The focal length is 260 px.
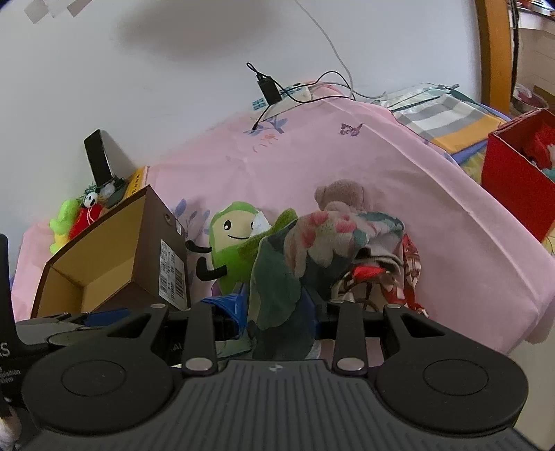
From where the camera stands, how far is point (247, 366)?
0.199 ft

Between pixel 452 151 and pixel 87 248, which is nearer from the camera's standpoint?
pixel 87 248

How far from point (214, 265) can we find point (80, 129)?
0.654m

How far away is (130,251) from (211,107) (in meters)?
0.456

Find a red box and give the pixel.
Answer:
(520,170)

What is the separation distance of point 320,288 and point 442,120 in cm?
61.1

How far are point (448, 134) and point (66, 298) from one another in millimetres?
915

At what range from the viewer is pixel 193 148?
65.0cm

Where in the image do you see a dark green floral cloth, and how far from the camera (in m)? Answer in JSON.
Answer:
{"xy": [278, 278], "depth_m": 0.191}

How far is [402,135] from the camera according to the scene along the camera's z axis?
396mm

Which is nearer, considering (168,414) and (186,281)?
(168,414)

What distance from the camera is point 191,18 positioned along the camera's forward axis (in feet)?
1.558

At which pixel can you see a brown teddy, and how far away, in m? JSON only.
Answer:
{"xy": [342, 194], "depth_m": 0.279}

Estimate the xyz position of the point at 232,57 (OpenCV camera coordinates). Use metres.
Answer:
(-0.121, -0.459, 0.582)

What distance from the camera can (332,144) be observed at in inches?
17.52

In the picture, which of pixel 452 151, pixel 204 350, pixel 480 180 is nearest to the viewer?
pixel 204 350

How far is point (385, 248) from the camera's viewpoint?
0.703 ft

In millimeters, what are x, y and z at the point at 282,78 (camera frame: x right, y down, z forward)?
(13, -427, 660)

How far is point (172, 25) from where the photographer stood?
471 millimetres

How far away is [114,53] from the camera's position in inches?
18.10
